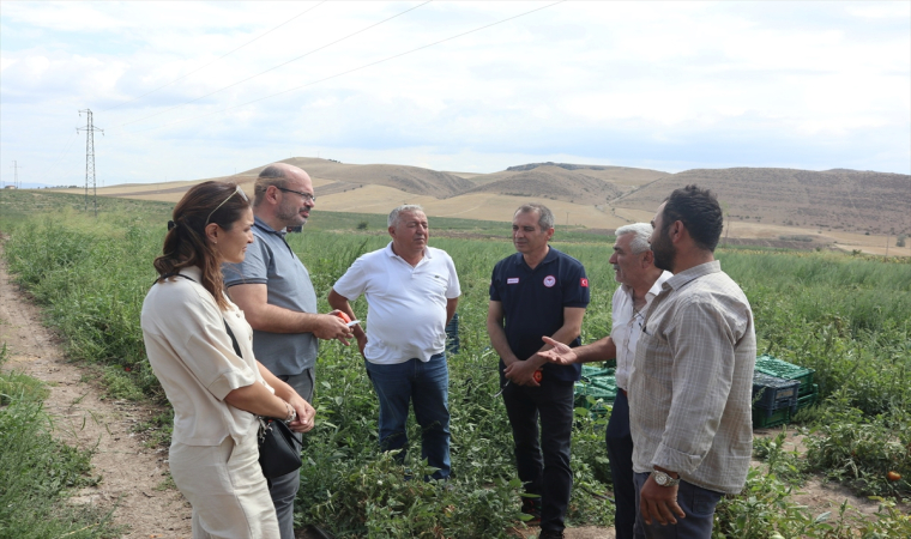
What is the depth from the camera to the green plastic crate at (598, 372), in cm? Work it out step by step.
Edges: (581, 373), (615, 369)
Actual size across the view ≈ 34.5 cm
Size in pixels = sqrt((615 - 581)^2 + (373 - 369)^2) = 34 px
Focal length ≈ 620 px
Depth = focal length * actual size / size in pixels = 620 * 34.5 / 34 = 629.1 cm
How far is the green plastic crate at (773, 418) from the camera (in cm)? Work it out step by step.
Edges: (752, 419), (790, 417)
Actual size across the view ≈ 35.1 cm
Size in pixels = sqrt((790 - 752)^2 + (419 - 417)^2) = 38 px
Depth = focal length * actual size / size in pixels = 620 * 35.1 / 38 = 572.7 cm
